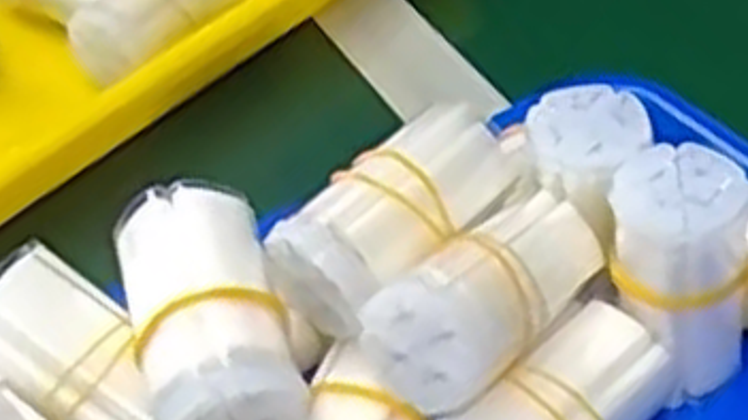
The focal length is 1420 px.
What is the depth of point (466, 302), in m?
0.37
